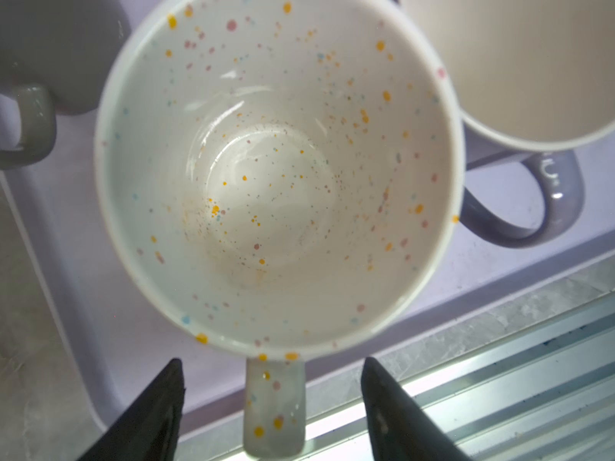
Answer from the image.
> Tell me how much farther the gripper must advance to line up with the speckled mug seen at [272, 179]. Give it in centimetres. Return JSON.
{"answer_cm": 7.2}
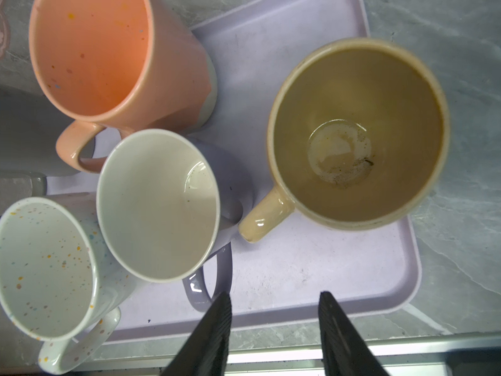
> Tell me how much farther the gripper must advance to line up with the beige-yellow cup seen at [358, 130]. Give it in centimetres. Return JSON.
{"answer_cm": 11.5}
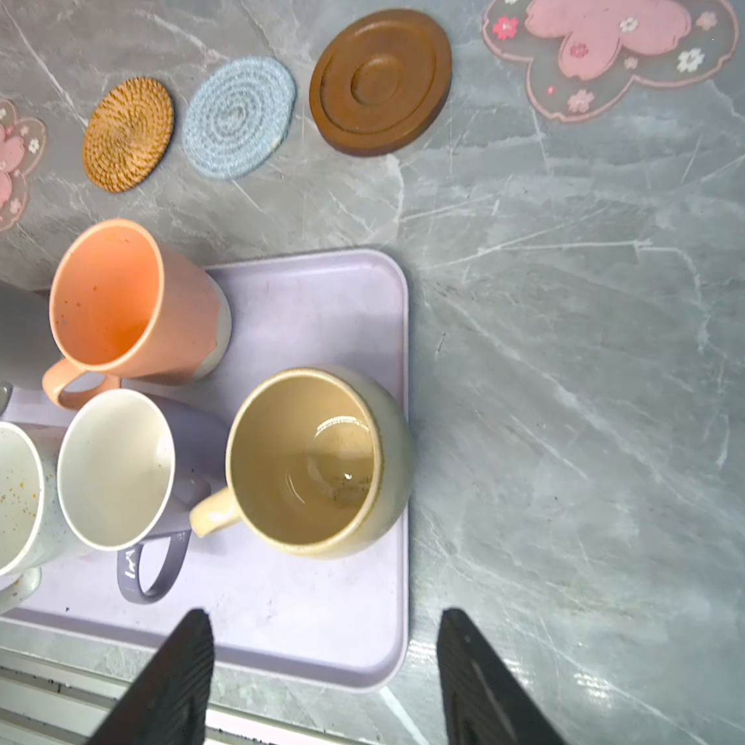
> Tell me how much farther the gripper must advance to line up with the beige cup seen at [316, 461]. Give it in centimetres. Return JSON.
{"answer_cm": 18.6}
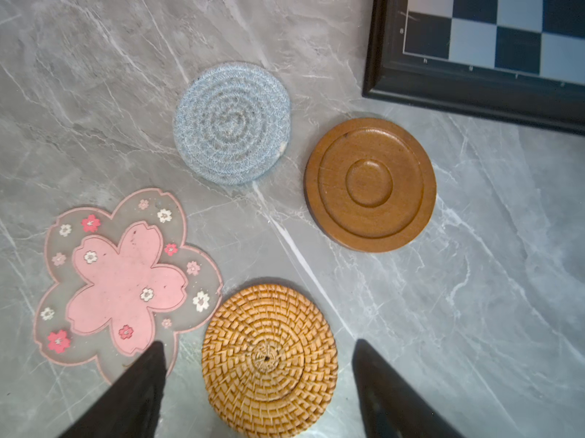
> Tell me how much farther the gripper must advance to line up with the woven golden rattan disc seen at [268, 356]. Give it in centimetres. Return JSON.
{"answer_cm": 6.7}
